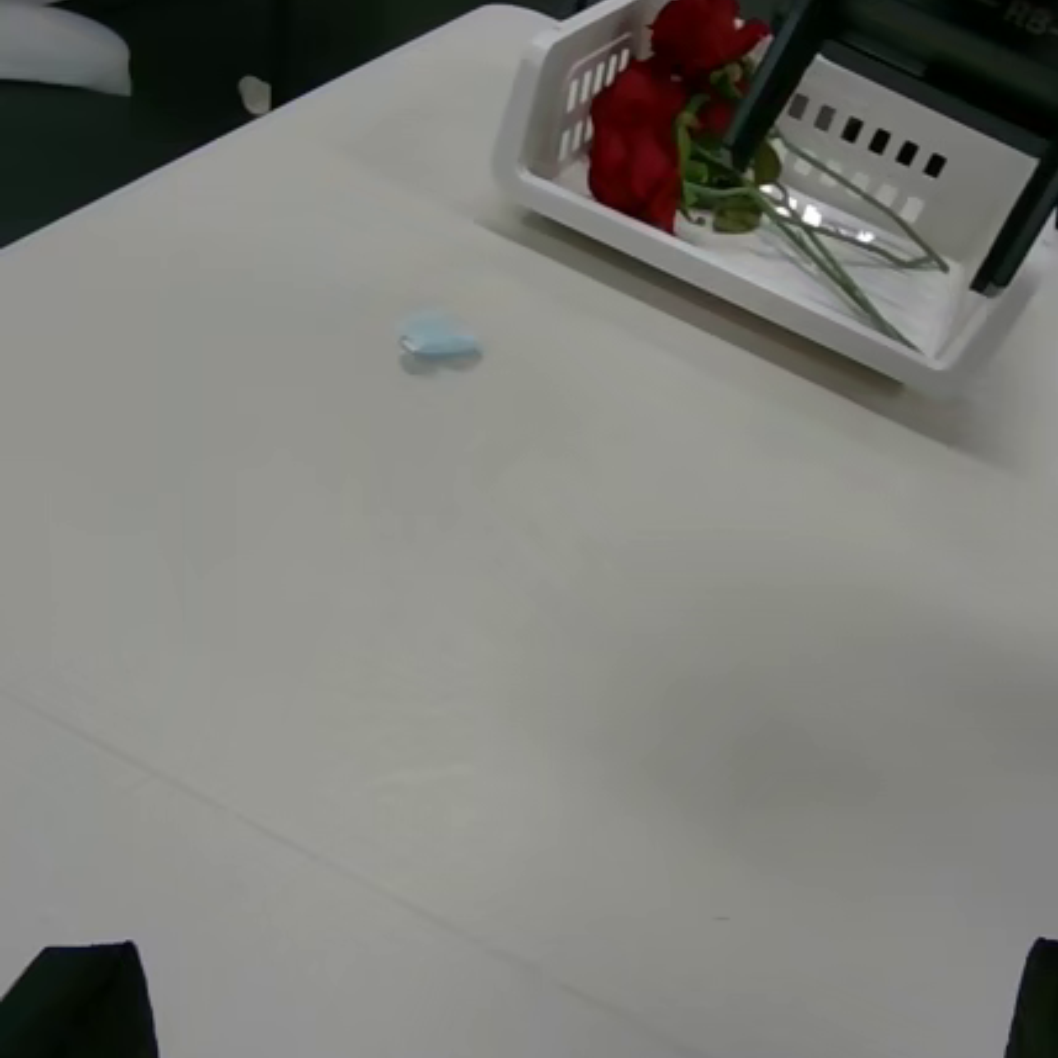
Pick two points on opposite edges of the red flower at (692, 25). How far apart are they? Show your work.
Real size ≈ 6.6 cm
Opposite edges: (668, 3), (732, 62)
Apparent size = √((732 - 668)² + (62 - 3)²) = 87 px
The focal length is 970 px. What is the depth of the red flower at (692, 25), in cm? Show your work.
Depth = focal length × real size / apparent size = 970 × 6.6 / 87 = 73.6 cm
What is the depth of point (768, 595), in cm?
49.5
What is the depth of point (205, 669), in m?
0.388
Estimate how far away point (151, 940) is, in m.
0.314
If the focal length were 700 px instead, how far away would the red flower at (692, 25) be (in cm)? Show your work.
Depth = focal length × real size / apparent size = 700 × 6.6 / 87 = 53.1 cm
